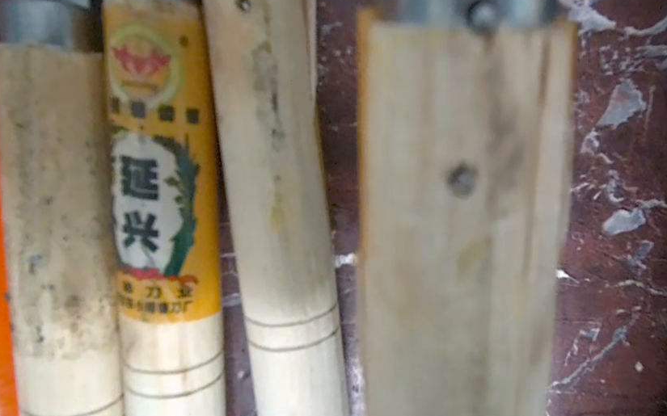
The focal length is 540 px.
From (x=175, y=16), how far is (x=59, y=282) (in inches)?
2.37

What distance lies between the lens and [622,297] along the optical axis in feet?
0.50

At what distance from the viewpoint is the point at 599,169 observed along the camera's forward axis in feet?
0.47

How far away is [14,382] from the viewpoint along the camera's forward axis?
0.489 ft

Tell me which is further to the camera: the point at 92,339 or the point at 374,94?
the point at 92,339

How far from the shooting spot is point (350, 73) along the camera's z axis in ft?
0.47

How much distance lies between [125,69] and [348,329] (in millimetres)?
82

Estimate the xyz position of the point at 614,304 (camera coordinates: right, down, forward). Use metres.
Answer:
(0.086, 0.028, 0.153)

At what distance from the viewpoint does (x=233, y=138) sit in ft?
0.42

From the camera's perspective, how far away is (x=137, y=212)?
131 millimetres

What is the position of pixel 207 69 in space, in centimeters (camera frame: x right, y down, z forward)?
(-2.6, -2.8, 13.1)

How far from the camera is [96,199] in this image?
0.446ft

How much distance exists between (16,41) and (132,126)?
27 mm

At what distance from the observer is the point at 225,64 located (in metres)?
0.12

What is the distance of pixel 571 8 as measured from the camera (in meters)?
0.14

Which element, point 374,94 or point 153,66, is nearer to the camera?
point 374,94

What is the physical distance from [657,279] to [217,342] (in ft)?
0.42

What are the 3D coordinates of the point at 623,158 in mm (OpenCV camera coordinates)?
(83, -13, 143)

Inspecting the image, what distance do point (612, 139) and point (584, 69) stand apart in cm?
2.0

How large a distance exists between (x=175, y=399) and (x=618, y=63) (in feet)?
0.46
